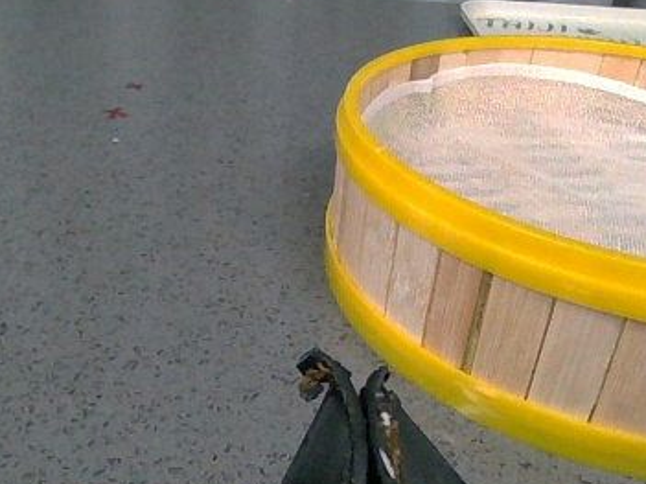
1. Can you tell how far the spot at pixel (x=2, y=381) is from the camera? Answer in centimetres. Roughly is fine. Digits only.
22
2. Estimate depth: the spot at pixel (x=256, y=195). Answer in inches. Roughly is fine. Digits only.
14
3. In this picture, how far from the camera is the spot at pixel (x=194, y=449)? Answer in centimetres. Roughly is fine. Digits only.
21
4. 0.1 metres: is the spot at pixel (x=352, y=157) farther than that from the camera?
Yes.
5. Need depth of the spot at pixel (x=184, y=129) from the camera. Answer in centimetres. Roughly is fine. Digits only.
41
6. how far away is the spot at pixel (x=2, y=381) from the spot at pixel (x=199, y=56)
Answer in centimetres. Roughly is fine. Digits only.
36
